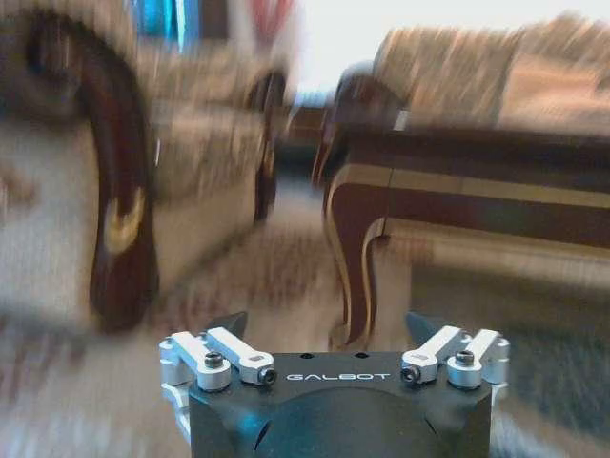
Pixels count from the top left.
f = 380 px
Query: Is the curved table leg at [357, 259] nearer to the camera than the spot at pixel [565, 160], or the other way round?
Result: the spot at pixel [565, 160]
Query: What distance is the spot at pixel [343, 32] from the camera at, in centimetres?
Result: 219.8 centimetres
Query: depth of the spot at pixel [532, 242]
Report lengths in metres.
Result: 0.552 metres
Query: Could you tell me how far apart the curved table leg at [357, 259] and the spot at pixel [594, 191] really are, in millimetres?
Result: 355 millimetres
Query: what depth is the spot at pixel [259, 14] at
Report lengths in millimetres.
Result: 2177 millimetres
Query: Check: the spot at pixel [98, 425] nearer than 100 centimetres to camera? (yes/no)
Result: yes
